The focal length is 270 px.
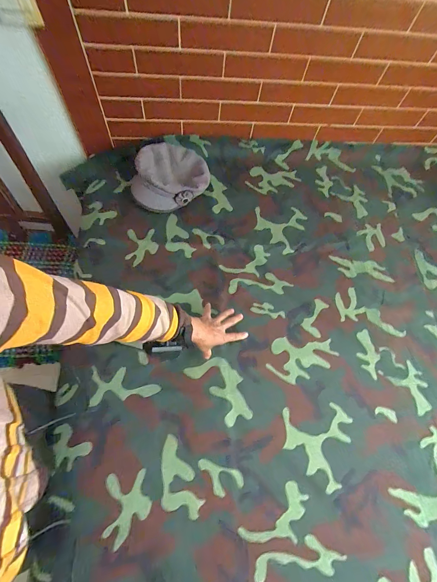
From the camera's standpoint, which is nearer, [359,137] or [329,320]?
[329,320]

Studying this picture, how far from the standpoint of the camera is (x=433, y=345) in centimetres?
72.2

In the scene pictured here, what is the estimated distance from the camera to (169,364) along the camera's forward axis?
0.628 meters

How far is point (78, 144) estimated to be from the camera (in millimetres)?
929

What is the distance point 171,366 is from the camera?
62.7 centimetres

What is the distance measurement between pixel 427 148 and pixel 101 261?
1.151 m

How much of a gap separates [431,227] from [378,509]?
0.818 metres

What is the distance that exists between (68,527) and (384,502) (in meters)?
0.638

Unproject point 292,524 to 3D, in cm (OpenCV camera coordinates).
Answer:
(15.1, 47.6, 54.2)

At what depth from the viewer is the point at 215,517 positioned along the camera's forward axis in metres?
0.535

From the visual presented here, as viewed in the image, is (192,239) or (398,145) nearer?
(192,239)

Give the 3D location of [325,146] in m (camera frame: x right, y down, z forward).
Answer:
(0.370, -0.500, 0.919)

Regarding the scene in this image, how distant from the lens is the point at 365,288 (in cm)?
77.0

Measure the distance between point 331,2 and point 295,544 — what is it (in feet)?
3.684

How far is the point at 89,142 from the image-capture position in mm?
914

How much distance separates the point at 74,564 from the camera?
471 mm

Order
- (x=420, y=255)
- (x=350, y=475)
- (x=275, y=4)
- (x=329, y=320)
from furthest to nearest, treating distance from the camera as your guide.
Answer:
(x=420, y=255)
(x=329, y=320)
(x=350, y=475)
(x=275, y=4)

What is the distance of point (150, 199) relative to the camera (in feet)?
2.563

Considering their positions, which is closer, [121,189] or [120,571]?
[120,571]

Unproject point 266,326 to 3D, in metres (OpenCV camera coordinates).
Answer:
(0.126, 0.095, 0.704)

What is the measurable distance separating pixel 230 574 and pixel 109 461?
30.8 cm

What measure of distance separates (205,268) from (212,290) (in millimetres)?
62

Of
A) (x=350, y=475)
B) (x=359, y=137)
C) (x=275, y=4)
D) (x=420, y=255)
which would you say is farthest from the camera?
(x=359, y=137)
